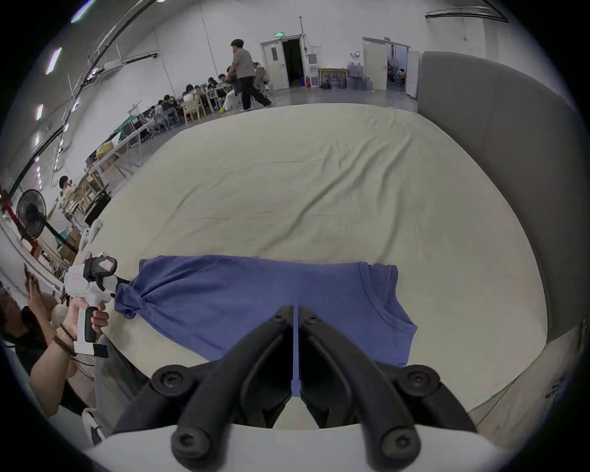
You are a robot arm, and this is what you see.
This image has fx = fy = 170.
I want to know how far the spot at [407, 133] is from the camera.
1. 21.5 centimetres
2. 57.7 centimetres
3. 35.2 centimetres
2. 57.7 centimetres
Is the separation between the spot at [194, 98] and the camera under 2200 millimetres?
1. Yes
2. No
2. No
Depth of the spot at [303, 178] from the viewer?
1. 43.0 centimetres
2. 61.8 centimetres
1. 43.0 centimetres
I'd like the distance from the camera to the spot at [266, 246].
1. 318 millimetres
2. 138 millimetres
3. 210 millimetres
1. 318 millimetres
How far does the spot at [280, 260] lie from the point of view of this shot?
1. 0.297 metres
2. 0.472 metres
1. 0.297 metres
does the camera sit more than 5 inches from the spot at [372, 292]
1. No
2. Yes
2. Yes
